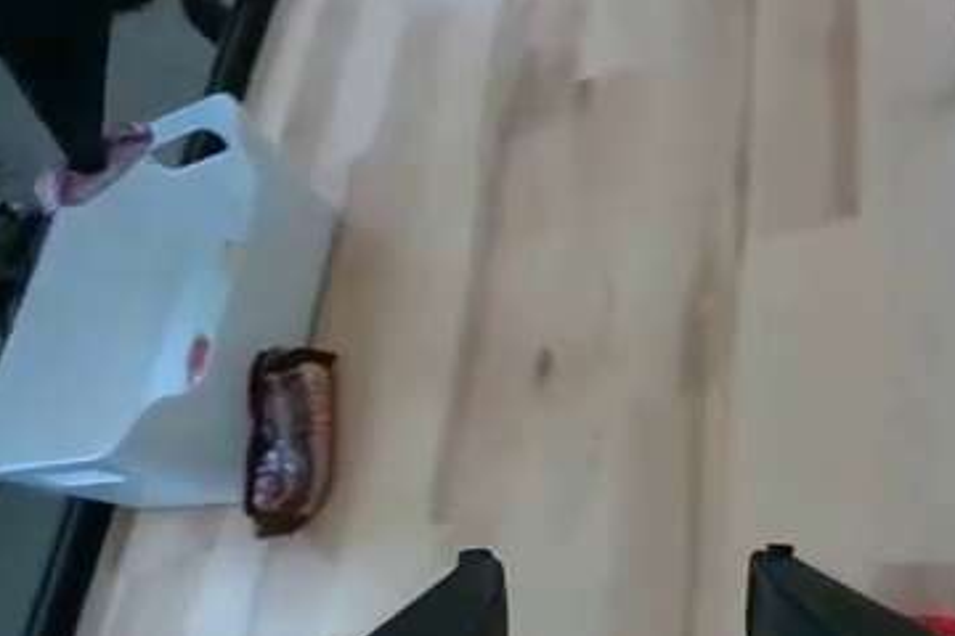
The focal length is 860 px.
Q1. 110 millimeters forward along the gripper axis — would that still leave it short of the brown crinkled candy wrapper near (293, 390)?
(1) Yes
(2) No
A1. 1

Q2. Does aligning the hand with the brown crinkled candy wrapper near (293, 390) involve moving right?
(1) No
(2) Yes
A2. 1

